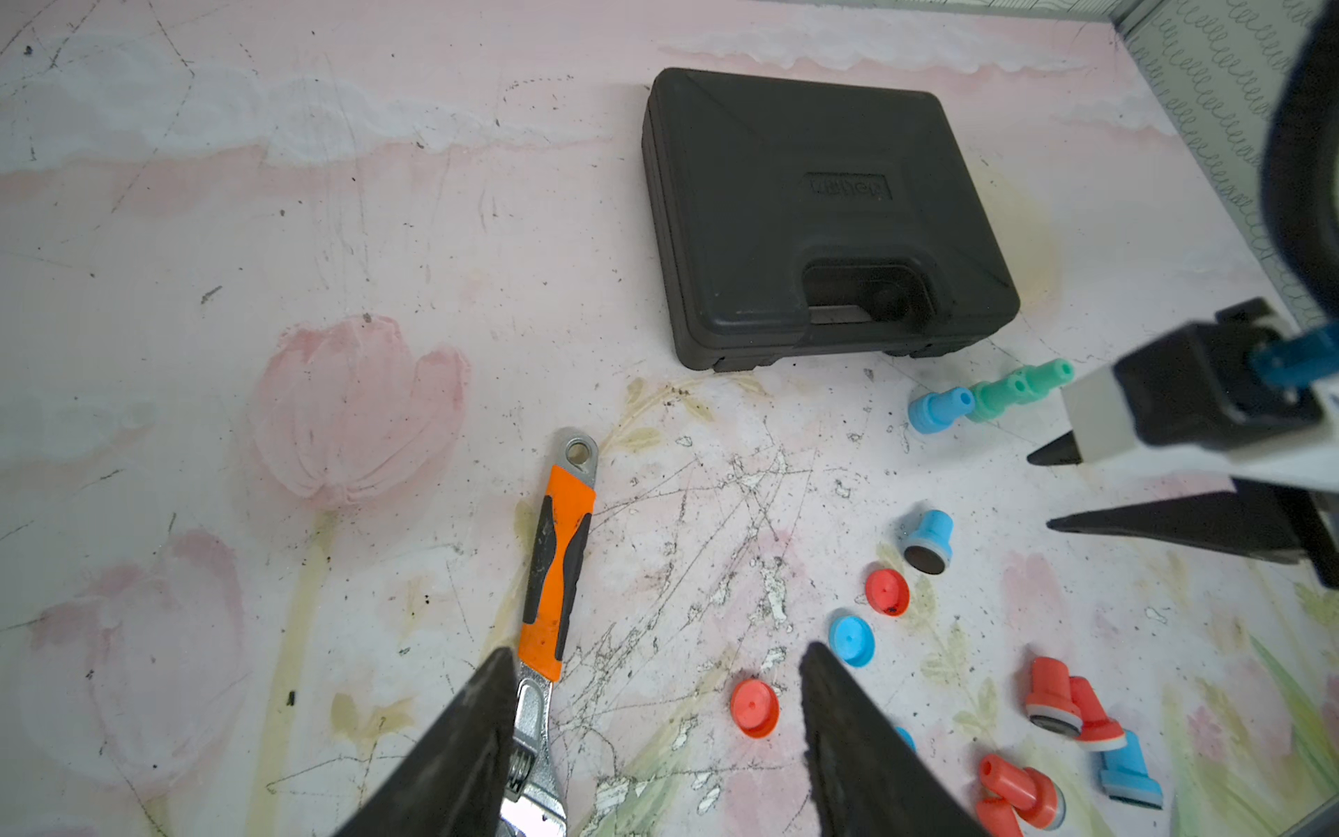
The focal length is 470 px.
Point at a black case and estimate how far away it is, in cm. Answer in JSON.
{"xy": [825, 236], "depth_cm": 29.1}
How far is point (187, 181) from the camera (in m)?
0.284
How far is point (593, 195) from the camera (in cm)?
34.3
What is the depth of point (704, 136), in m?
0.297
